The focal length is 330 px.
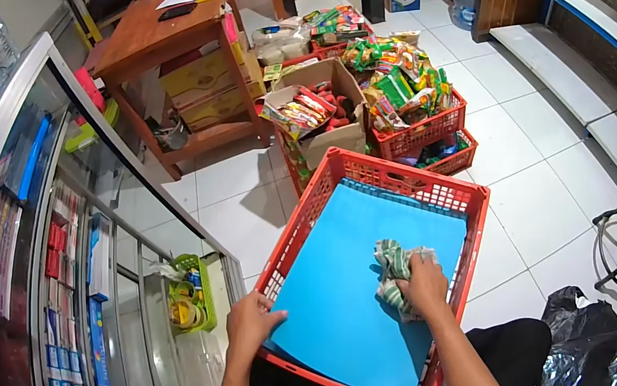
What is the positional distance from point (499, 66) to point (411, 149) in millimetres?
1045

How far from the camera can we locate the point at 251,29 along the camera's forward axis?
6.973 ft

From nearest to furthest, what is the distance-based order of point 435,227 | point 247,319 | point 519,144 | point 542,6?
1. point 247,319
2. point 435,227
3. point 519,144
4. point 542,6

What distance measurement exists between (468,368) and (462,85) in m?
1.60

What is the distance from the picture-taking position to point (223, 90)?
1.36 metres

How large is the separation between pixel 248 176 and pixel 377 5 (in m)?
1.40

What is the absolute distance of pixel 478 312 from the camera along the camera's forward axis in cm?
97.7

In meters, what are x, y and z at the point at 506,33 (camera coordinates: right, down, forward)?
(1.165, -0.957, 1.555)

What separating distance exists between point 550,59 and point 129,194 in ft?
8.37

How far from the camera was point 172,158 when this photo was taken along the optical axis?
155.8 cm

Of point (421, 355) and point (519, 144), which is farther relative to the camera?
point (519, 144)

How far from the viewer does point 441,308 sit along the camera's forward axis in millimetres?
469

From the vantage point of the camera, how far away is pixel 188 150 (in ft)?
5.09

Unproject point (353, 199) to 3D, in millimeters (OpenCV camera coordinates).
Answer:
(98, 16, 724)

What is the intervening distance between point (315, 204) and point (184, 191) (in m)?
1.09

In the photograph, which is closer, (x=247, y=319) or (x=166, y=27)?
(x=247, y=319)

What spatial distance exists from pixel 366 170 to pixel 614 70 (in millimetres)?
1733

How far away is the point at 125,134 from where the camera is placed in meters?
1.74

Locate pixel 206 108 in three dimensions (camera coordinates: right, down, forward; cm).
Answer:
(-48.1, -37.7, 144.9)

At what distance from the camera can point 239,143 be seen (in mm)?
1644

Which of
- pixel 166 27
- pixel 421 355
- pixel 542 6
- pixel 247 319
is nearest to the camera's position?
pixel 247 319

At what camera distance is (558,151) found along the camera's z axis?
1.23 m
